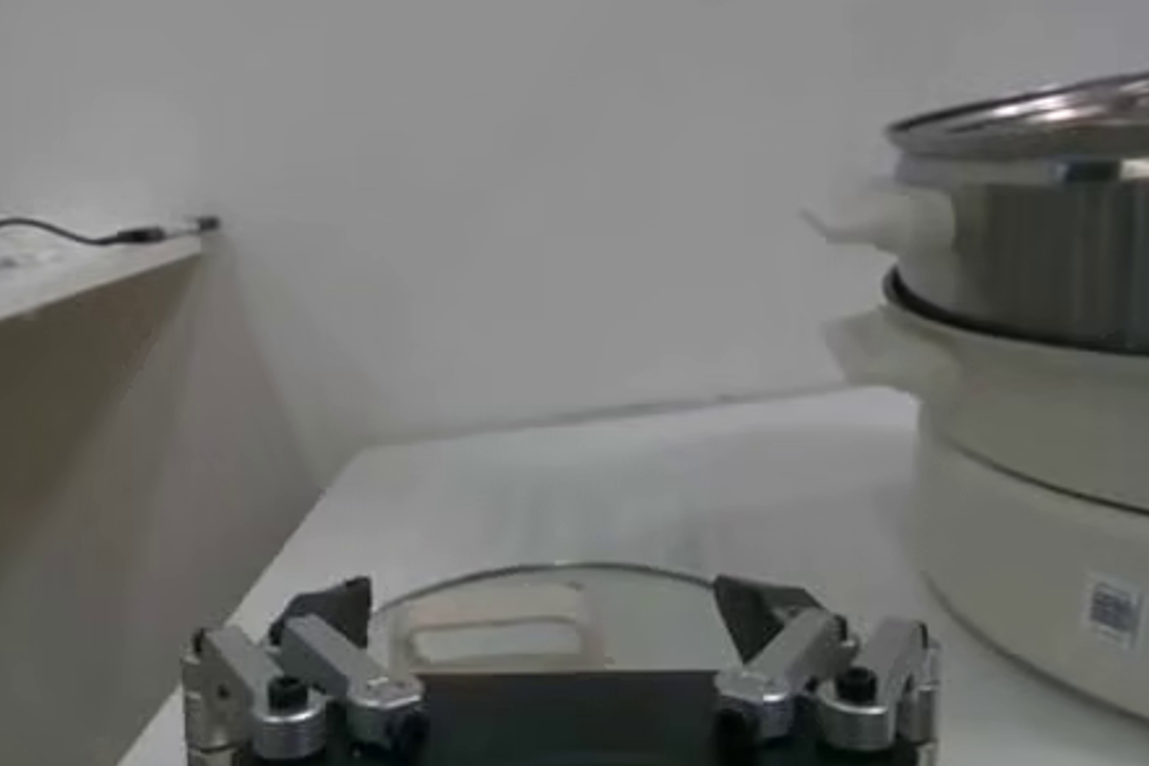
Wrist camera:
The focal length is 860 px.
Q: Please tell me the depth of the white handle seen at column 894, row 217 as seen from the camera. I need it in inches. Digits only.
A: 13.1
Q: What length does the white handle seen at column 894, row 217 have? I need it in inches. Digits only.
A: 1.9
